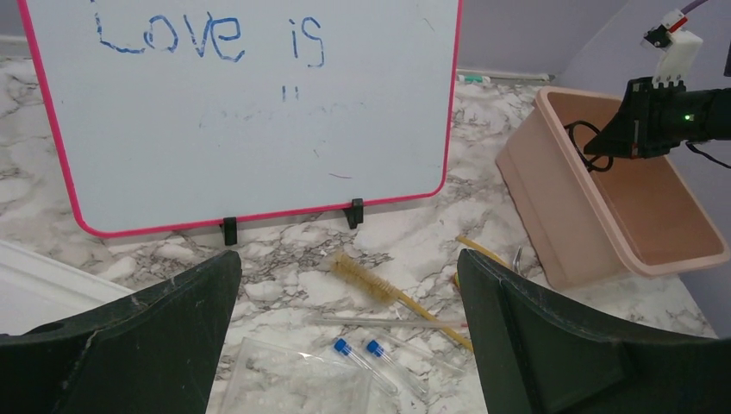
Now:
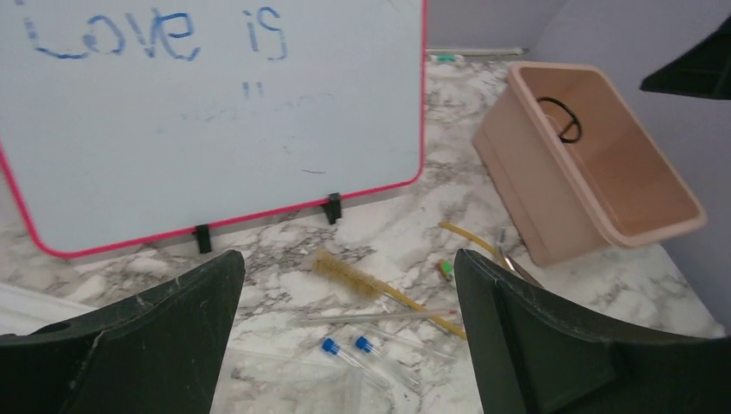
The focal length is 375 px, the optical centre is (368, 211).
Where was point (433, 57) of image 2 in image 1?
[460, 77]
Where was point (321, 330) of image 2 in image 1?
[334, 330]
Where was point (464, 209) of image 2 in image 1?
[481, 225]
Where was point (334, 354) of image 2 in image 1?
[346, 354]
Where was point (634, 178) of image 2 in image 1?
[656, 208]
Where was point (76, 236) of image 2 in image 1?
[114, 218]
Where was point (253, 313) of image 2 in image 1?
[271, 307]
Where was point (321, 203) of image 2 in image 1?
[343, 208]
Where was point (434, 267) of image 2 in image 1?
[449, 280]
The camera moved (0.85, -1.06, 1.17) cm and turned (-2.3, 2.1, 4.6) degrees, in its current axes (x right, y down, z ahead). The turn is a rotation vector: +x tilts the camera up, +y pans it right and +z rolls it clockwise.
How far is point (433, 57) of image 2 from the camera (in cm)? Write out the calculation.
Match in image 1: (460, 77)
Lens distortion: small
Without the rotation = (460, 77) rotated by (2.3, -2.1, -4.6) degrees = (435, 54)
Shift in y = 54 - 57 = -3 px, too small to triangulate
Estimated depth ≈ 71.5 cm
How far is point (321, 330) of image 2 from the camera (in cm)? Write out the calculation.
Match in image 1: (334, 330)
Lens distortion: small
Without the rotation = (334, 330) rotated by (2.3, -2.1, -4.6) degrees = (330, 317)
Shift in y = 317 - 330 = -13 px
Pixels from centre = 317 - 211 = 106 px
Depth = (focal length × move down - pixels from centre × move ahead) / shift = (375 × (-1.06) - 106 × 1.17) / (-13) = (-397.5 - 124.02) / (-13) = -521.52 / (-13) = 40.1 cm
